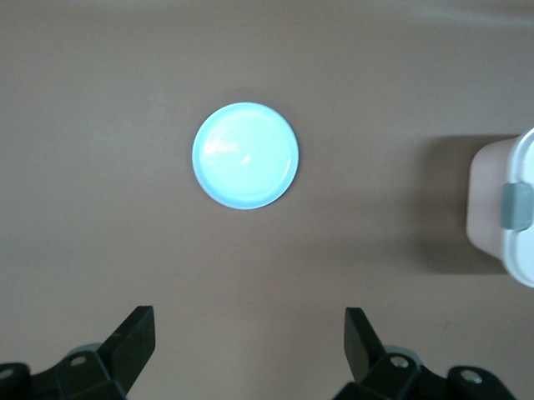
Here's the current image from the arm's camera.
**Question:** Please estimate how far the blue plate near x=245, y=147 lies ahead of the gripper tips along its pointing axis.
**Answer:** around 16.7 inches

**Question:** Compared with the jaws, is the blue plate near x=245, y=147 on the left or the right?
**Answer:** left

